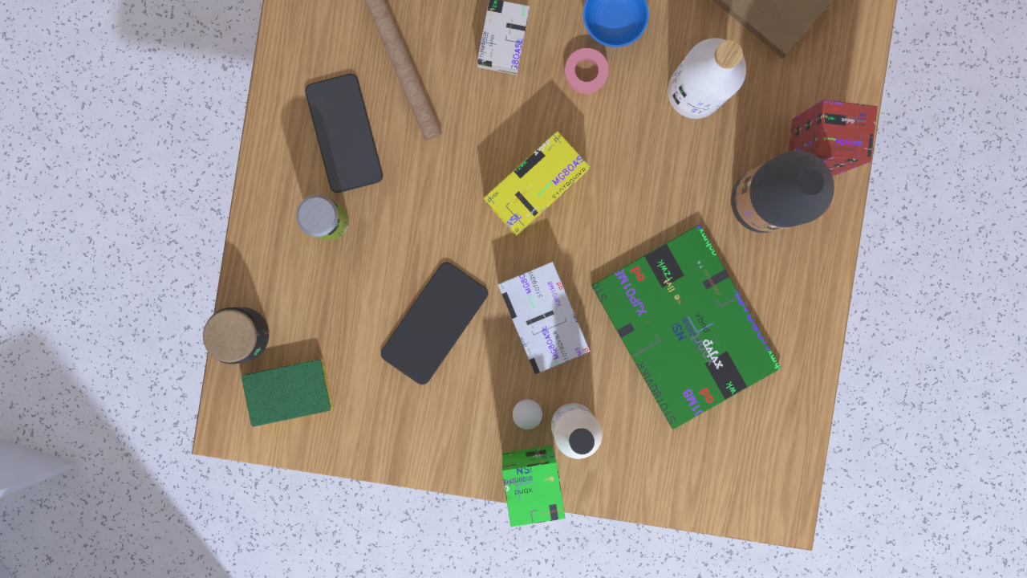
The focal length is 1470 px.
Give the depth of the bottle located at x=783, y=193 relative to the camera. 1.72 metres
Between the spot at x=883, y=111 and the spot at x=720, y=353, which is further from where the shot was taken? The spot at x=883, y=111
For this image, determine the depth of the spot at x=296, y=141. 1.98 metres
Tell me how far it is between the ball located at x=527, y=414 and the bottle located at x=783, y=193. 0.46 metres
please estimate depth for the ball located at x=527, y=414 1.94 metres
Next, the distance between the phone located at x=434, y=323 and the box located at x=836, y=133. 0.58 metres
Find the real distance, not the image one, between the spot at x=785, y=460 and the spot at x=335, y=266. 0.66 metres
Where along the depth axis is the box located at x=836, y=133, counting from the camera? 1.79 metres
